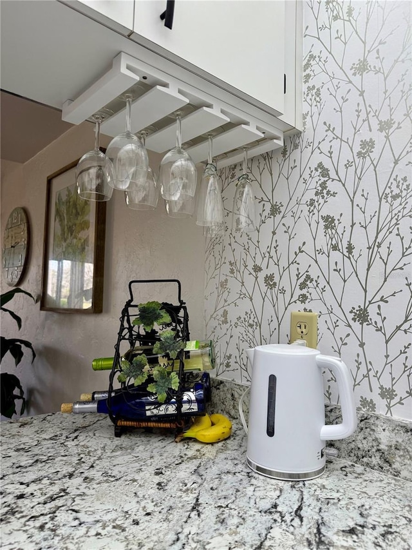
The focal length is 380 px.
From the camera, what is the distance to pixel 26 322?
8.38ft

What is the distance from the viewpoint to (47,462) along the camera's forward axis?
0.75 meters

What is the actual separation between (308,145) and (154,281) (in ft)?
1.76

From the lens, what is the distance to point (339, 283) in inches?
34.3

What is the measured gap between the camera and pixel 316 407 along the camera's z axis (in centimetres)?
73

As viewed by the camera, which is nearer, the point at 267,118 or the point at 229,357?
the point at 267,118

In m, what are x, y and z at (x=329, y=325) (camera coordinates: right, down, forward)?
(0.29, 0.12, 0.88)

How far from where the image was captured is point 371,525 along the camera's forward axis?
1.84ft

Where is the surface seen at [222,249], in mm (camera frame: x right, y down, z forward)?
(52, -81, 1188)

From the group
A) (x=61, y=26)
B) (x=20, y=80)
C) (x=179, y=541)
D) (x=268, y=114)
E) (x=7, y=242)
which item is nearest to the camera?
(x=179, y=541)

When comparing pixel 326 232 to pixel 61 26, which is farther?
pixel 326 232

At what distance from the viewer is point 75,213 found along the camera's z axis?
1.97 meters

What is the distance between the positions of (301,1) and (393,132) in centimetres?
50

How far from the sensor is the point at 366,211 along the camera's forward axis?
2.74 feet

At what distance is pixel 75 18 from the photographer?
59cm

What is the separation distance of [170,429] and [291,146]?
804mm

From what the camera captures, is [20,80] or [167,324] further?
[167,324]

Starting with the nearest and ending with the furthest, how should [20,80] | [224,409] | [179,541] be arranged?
[179,541], [20,80], [224,409]

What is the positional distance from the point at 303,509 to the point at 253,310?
0.53m

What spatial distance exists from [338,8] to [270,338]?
33.3 inches

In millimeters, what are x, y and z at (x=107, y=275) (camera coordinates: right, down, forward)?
(-448, 0, 1716)

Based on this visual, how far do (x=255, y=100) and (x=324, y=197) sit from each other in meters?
0.28

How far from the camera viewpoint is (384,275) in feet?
2.62
